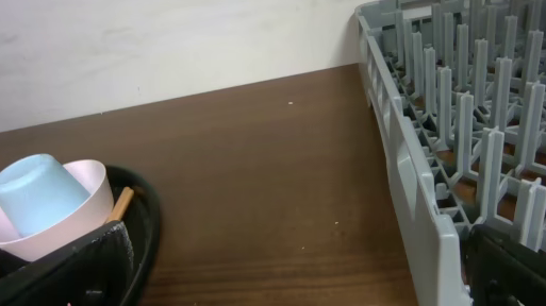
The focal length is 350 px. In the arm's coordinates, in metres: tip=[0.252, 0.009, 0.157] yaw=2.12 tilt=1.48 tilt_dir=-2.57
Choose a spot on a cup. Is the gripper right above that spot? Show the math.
Cup: at (38, 193)
Where the gripper would land: below the picture
Offset right in the picture ≈ -0.271 m
Offset up in the picture ≈ 0.178 m
Picture right, in the arm's axes = (cos(yaw), sin(yaw)) = (cos(2.12), sin(2.12)) = (-0.522, 0.853)
Picture up, in the arm's axes = (-sin(yaw), cos(yaw)) = (-0.853, -0.522)
Move = offset right * picture right + offset up * picture up = -0.271 * (-0.522, 0.853) + 0.178 * (-0.853, -0.522) = (-0.010, -0.324) m
Target = tip + move = (0.252, 0.009) + (-0.010, -0.324) = (0.242, -0.315) m
Distance to move = sqrt((-0.010)^2 + (-0.324)^2) = 0.324 m
Lined up (within 0.02 m)? 0.324 >= 0.02, so no
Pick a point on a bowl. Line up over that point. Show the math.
Bowl: at (32, 247)
Where the gripper would land: below the picture
Offset right in the picture ≈ -0.278 m
Offset up in the picture ≈ 0.147 m
Picture right, in the arm's axes = (cos(yaw), sin(yaw)) = (cos(2.12), sin(2.12)) = (-0.522, 0.853)
Picture up, in the arm's axes = (-sin(yaw), cos(yaw)) = (-0.853, -0.522)
Move = offset right * picture right + offset up * picture up = -0.278 * (-0.522, 0.853) + 0.147 * (-0.853, -0.522) = (0.020, -0.314) m
Target = tip + move = (0.252, 0.009) + (0.020, -0.314) = (0.272, -0.305) m
Distance to move = sqrt(0.020^2 + (-0.314)^2) = 0.315 m
Lined up before the move (within 0.02 m)? 0.315 >= 0.02, so no
